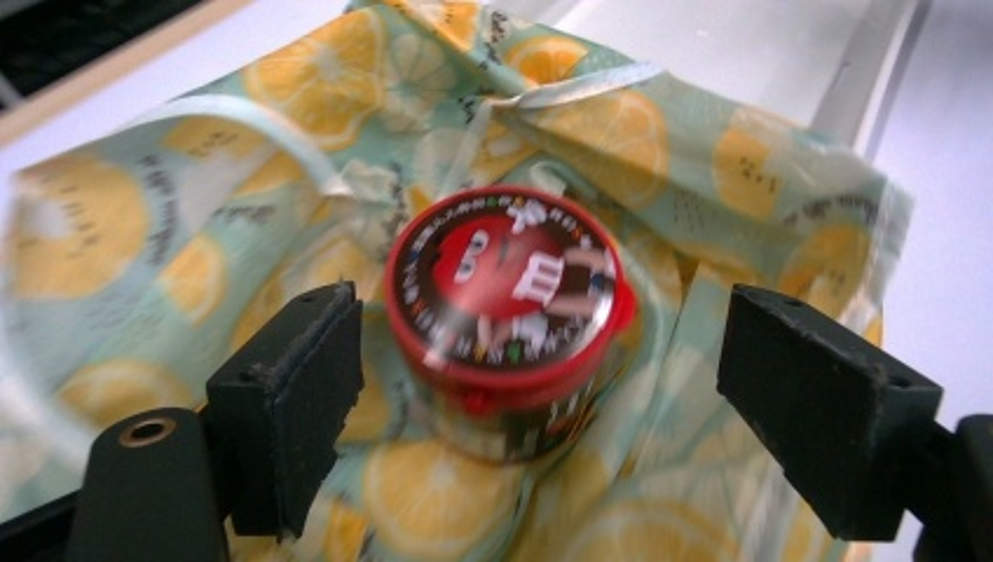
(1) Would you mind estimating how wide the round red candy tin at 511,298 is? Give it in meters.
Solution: 0.061 m.
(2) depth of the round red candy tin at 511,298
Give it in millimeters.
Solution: 130 mm.
